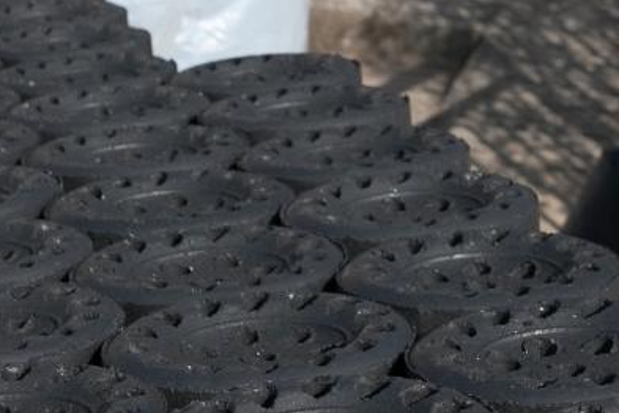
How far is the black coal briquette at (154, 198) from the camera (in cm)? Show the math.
Opposite edges: (48, 215), (283, 186)
Actual size ~ 25.9 cm
Apparent size = sqrt((283 - 48)**2 + (215 - 186)**2) = 237 px
Focal length ~ 2120 px
Depth = focal length * actual size / apparent size = 2120 * 25.9 / 237 = 231.7 cm
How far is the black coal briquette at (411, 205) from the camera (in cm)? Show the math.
Opposite edges: (284, 220), (533, 193)
Actual size ~ 27.4 cm
Apparent size = sqrt((533 - 284)**2 + (220 - 193)**2) = 250 px
Depth = focal length * actual size / apparent size = 2120 * 27.4 / 250 = 232.4 cm
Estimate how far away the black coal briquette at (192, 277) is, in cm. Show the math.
Opposite edges: (78, 281), (338, 249)
Actual size ~ 26.3 cm
Apparent size = sqrt((338 - 78)**2 + (281 - 249)**2) = 262 px
Depth = focal length * actual size / apparent size = 2120 * 26.3 / 262 = 212.8 cm
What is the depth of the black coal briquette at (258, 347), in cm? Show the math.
Opposite edges: (105, 363), (409, 324)
Actual size ~ 28.0 cm
Apparent size = sqrt((409 - 105)**2 + (363 - 324)**2) = 306 px
Depth = focal length * actual size / apparent size = 2120 * 28.0 / 306 = 194.0 cm
